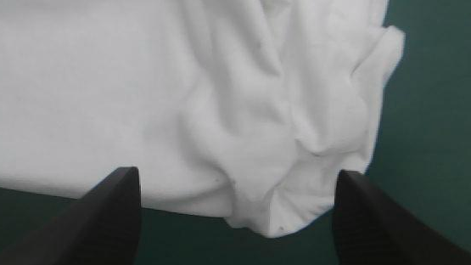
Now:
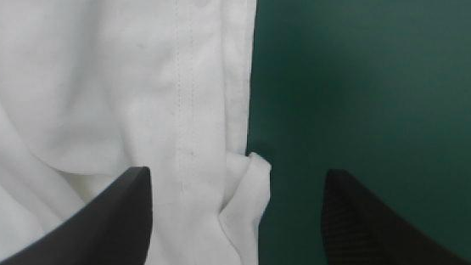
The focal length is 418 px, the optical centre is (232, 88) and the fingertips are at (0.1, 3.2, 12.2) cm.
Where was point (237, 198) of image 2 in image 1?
[371, 58]
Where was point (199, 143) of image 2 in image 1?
[349, 9]
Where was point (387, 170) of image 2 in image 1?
out of view
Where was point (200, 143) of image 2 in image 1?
[349, 10]
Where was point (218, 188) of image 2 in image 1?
[357, 48]
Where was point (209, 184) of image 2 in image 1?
[351, 43]
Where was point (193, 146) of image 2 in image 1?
[343, 8]
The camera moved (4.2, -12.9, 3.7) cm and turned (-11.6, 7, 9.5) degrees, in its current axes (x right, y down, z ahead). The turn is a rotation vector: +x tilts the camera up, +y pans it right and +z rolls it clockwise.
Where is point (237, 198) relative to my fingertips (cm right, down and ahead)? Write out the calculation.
Match in image 1: (371, 58)
Lens distortion: small
Without the rotation = (371, 58) rotated by (11.6, -7, -9.5) degrees = (307, -46)
Disparity in y = -46 − 198 = -244 px
Pixels from centre = -46 − 88 = -134 px
Depth = (focal length × move down − pixels from centre × move ahead) ÷ disparity = (418 × (-12.9) − (-134) × 3.7) ÷ (-244) = (-5392.2 − (-495.8)) ÷ (-244) = -4896.4 ÷ (-244) = 20.1 cm
Right of the camera = (x − centre x) × depth ÷ focal length = (237 − 232) × 20.1 ÷ 418 = 0.2 cm
Down from the camera = (y − centre y) × depth ÷ focal length = (198 − 88) × 20.1 ÷ 418 = 5.3 cm
Offset = (right, down, depth) − fingertips = (0.2, 5.3, 20.1) − (0.1, 3.2, 12.2) = (0.1, 2.1, 7.9) cm
Would the fingertips close on that exact spot? no
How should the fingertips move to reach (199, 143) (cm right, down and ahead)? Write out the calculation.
Match in image 1: (349, 9)
Lens distortion: small
Without the rotation = (349, 9) rotated by (11.6, -7, -9.5) degrees = (279, -95)
Disparity in y = -95 − 143 = -238 px
Pixels from centre = -95 − 88 = -183 px
Depth = (focal length × move down − pixels from centre × move ahead) ÷ disparity = (418 × (-12.9) − (-183) × 3.7) ÷ (-238) = (-5392.2 − (-677.1)) ÷ (-238) = -4715.1 ÷ (-238) = 19.8 cm
Right of the camera = (x − centre x) × depth ÷ focal length = (199 − 232) × 19.8 ÷ 418 = -1.6 cm
Down from the camera = (y − centre y) × depth ÷ focal length = (143 − 88) × 19.8 ÷ 418 = 2.6 cm
Offset = (right, down, depth) − fingertips = (-1.6, 2.6, 19.8) − (0.1, 3.2, 12.2) = (-1.7, -0.6, 7.6) cm
Would the fingertips close on that exact spot? no
